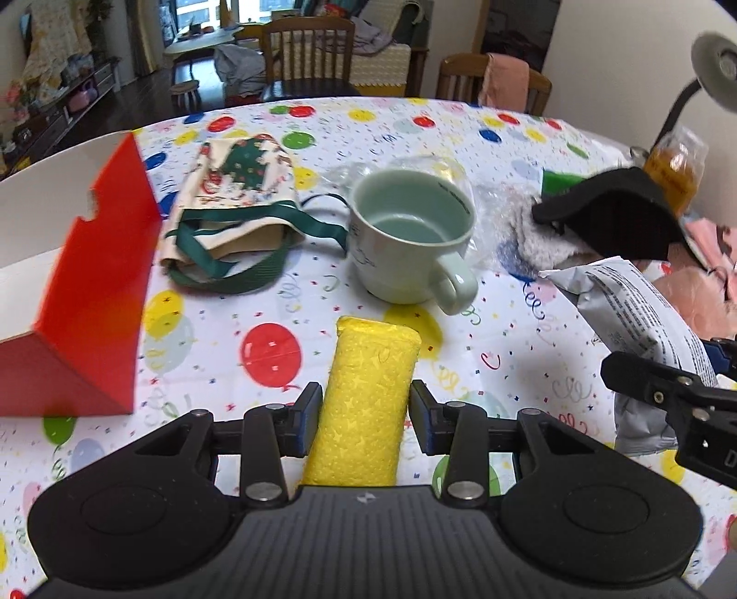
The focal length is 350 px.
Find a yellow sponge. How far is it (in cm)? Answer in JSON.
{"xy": [354, 450], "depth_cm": 12.6}
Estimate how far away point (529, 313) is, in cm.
26.5
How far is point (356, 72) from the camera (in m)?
1.483
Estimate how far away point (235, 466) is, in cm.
18.0
